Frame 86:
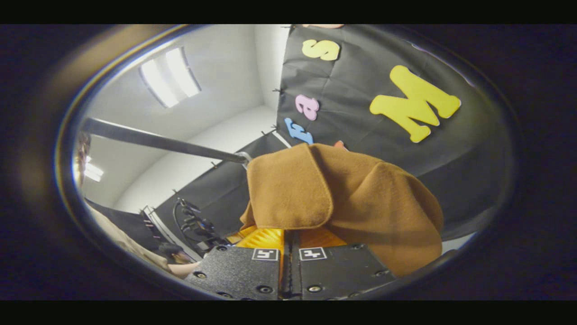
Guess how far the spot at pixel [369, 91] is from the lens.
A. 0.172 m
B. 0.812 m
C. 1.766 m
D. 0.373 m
D. 0.373 m

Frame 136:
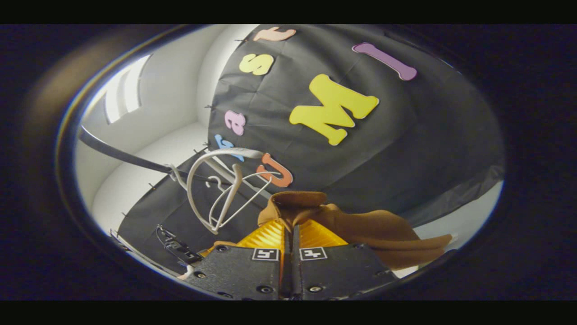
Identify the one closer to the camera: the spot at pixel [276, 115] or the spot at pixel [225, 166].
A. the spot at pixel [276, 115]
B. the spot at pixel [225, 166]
A. the spot at pixel [276, 115]

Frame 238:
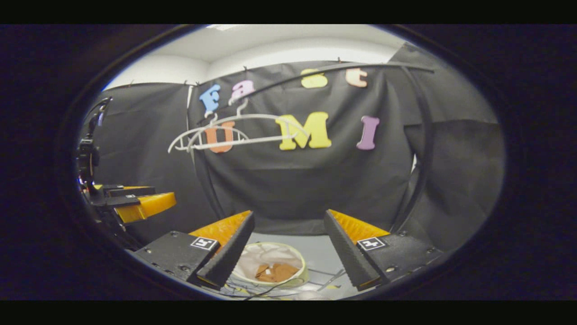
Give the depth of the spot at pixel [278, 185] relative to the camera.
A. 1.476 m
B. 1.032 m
B. 1.032 m

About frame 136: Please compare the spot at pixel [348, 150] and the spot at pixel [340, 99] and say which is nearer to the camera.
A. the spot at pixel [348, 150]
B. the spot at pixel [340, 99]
B. the spot at pixel [340, 99]

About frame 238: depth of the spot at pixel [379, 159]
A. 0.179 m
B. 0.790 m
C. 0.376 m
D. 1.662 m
B. 0.790 m

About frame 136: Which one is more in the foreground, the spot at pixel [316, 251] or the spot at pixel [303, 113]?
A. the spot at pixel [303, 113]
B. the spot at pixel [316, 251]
B. the spot at pixel [316, 251]

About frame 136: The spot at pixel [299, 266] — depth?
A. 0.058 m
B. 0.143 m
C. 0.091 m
A. 0.058 m

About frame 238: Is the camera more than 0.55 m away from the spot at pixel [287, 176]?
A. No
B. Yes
B. Yes

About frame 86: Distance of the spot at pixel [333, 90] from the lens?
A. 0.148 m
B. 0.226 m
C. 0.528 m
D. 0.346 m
C. 0.528 m

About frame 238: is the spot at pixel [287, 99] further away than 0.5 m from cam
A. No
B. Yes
B. Yes

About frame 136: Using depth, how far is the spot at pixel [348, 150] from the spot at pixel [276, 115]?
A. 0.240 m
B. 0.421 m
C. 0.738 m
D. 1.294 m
B. 0.421 m

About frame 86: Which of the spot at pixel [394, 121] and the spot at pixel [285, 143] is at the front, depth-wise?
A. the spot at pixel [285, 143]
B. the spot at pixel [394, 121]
B. the spot at pixel [394, 121]

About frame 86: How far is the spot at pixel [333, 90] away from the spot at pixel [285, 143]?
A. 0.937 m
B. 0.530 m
A. 0.937 m

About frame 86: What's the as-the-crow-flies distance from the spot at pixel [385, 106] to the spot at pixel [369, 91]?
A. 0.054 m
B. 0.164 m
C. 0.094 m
C. 0.094 m

